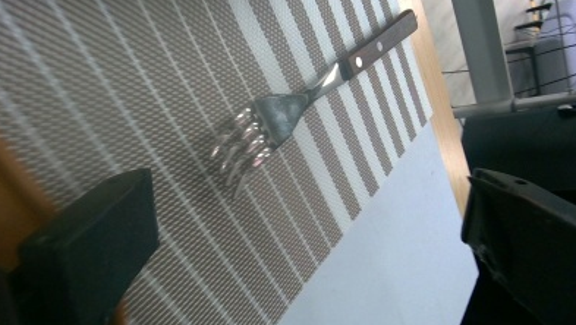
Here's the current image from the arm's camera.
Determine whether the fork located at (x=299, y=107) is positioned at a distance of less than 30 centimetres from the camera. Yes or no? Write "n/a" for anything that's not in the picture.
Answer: Yes.
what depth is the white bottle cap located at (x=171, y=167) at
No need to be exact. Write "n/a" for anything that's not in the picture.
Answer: n/a
